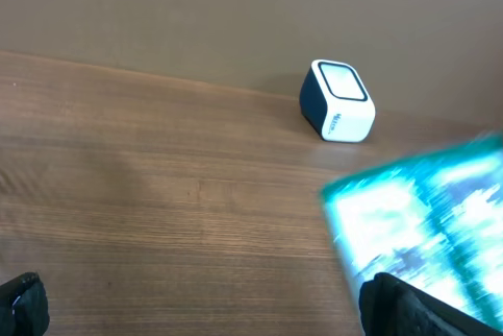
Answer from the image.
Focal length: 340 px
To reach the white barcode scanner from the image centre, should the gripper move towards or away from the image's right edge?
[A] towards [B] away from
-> [A] towards
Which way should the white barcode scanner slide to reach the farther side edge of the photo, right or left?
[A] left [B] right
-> [A] left
